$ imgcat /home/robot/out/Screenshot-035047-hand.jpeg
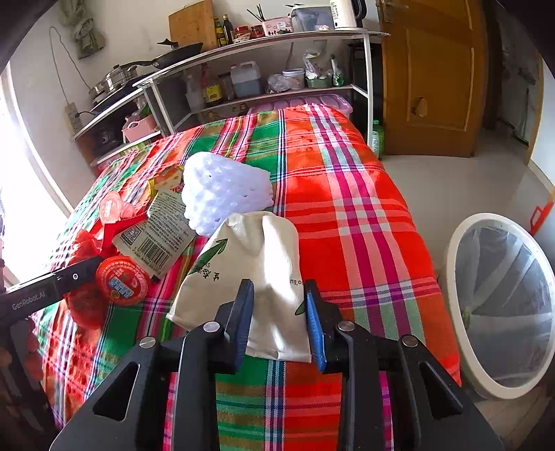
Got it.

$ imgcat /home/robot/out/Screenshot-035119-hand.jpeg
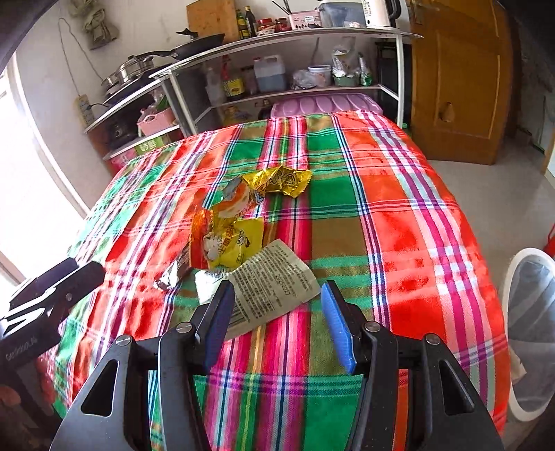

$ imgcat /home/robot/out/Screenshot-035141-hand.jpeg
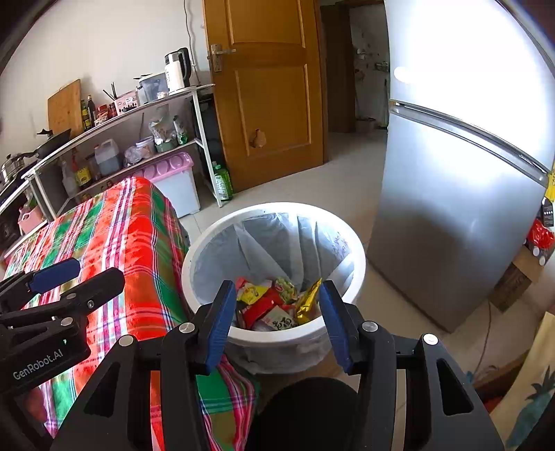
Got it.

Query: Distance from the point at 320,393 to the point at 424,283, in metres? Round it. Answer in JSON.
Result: {"estimate_m": 0.55}
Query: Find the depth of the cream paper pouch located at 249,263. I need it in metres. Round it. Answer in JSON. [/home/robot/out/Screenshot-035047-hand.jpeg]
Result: {"estimate_m": 0.13}
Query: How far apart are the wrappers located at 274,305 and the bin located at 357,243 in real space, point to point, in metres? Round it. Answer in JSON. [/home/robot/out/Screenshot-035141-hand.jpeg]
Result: {"estimate_m": 0.16}
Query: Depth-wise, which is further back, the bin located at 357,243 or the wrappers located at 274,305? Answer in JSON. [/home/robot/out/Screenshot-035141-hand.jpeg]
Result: {"estimate": "wrappers"}
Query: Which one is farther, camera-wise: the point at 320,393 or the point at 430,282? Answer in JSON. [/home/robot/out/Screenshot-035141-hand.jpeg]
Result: {"estimate": "point at 430,282"}
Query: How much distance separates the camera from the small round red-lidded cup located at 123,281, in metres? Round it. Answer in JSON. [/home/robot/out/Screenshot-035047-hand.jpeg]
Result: {"estimate_m": 0.13}
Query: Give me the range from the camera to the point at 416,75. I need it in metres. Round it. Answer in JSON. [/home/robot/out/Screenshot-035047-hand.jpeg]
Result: {"estimate_m": 0.69}
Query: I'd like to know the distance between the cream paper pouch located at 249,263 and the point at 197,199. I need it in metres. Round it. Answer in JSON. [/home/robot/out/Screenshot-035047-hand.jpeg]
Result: {"estimate_m": 0.05}
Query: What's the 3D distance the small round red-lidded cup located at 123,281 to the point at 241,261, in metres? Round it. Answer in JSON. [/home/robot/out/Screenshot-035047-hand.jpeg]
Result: {"estimate_m": 0.10}
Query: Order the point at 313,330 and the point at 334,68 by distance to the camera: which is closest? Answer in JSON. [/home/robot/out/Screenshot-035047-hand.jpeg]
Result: {"estimate": "point at 313,330"}
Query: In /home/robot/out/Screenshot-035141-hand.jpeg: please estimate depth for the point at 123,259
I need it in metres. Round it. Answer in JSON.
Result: {"estimate_m": 0.22}
